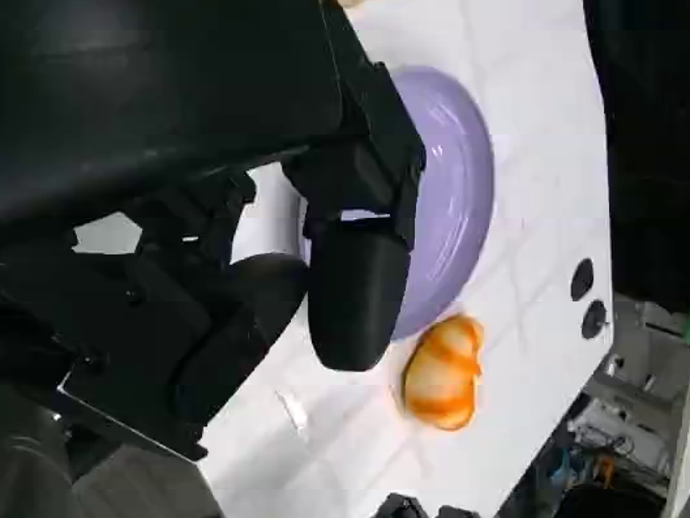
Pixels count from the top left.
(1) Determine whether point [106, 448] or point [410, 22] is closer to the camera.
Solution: That's point [410, 22].
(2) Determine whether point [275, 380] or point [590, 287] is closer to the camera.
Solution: That's point [275, 380].
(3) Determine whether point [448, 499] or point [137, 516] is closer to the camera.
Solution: That's point [448, 499].
